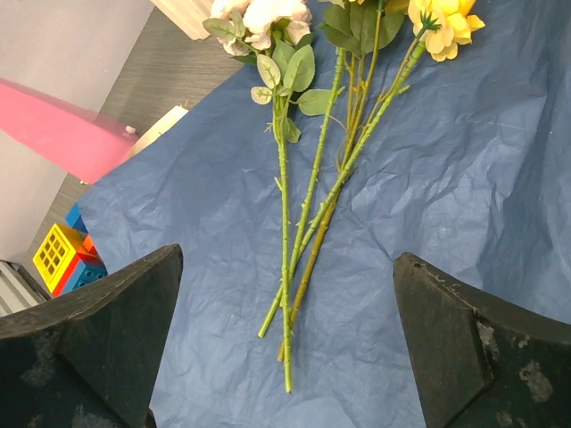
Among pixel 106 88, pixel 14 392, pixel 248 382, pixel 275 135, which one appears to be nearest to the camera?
pixel 14 392

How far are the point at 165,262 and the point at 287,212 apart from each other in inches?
9.12

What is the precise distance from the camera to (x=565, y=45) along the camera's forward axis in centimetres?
21.4

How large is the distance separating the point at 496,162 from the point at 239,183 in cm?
24.9

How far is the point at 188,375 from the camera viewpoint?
0.37m

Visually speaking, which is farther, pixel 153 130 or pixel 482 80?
pixel 153 130

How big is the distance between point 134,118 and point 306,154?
35.7 centimetres

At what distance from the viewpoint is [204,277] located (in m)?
0.39

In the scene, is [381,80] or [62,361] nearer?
[62,361]

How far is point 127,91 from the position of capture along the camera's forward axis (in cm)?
65.6

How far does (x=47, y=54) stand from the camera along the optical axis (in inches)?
26.80

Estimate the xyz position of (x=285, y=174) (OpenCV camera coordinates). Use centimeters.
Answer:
(0.1, -3.9, 37.7)

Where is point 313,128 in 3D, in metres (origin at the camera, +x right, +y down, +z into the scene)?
(0.028, -0.085, 0.388)

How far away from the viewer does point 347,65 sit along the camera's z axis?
0.37 metres

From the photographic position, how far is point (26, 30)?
0.65 meters

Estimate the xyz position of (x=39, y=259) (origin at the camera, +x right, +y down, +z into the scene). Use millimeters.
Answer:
(-352, 65, 556)

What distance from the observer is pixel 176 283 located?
14.6 centimetres

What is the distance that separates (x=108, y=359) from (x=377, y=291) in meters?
0.23

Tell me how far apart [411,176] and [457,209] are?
0.162 ft

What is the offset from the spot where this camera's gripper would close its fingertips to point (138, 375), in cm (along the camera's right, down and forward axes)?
(-4.2, 2.9, -3.8)

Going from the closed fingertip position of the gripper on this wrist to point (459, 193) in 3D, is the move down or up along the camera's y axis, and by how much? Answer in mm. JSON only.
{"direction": "up", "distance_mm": 32}

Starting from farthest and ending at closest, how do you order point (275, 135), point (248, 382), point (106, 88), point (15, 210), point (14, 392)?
point (106, 88)
point (15, 210)
point (275, 135)
point (248, 382)
point (14, 392)

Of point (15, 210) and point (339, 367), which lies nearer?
point (339, 367)

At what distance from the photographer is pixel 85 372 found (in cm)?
8.3

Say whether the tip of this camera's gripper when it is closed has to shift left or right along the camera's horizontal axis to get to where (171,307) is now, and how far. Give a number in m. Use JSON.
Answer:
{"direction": "left", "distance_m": 0.041}

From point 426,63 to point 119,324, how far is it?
32.8 cm

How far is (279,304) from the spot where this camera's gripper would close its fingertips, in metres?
0.20
